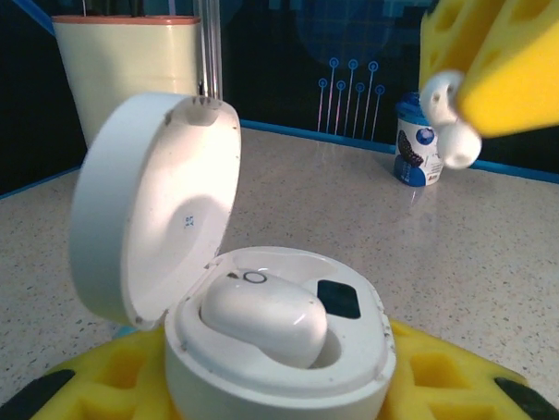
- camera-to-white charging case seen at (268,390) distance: 0.05 meters
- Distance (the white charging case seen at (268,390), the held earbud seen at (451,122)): 0.09 meters
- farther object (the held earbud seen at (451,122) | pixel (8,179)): pixel (8,179)
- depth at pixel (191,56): 0.36 meters
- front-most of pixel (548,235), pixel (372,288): pixel (372,288)
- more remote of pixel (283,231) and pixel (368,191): pixel (368,191)
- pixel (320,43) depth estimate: 0.66 meters
